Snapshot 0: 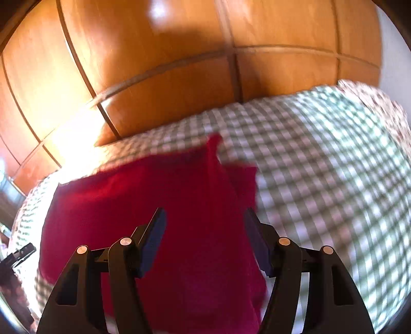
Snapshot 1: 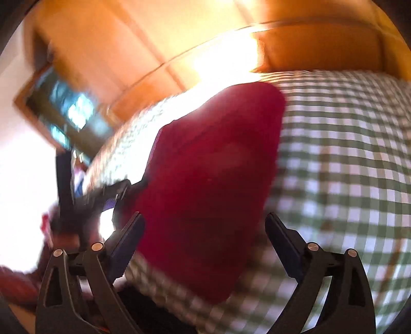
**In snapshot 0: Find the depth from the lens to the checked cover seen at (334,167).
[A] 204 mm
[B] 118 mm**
A

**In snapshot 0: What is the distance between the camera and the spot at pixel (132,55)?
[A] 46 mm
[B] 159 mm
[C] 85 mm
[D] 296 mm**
D

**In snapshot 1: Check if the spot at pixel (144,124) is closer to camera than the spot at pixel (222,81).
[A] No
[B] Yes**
A

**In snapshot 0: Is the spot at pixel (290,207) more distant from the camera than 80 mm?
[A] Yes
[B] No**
A

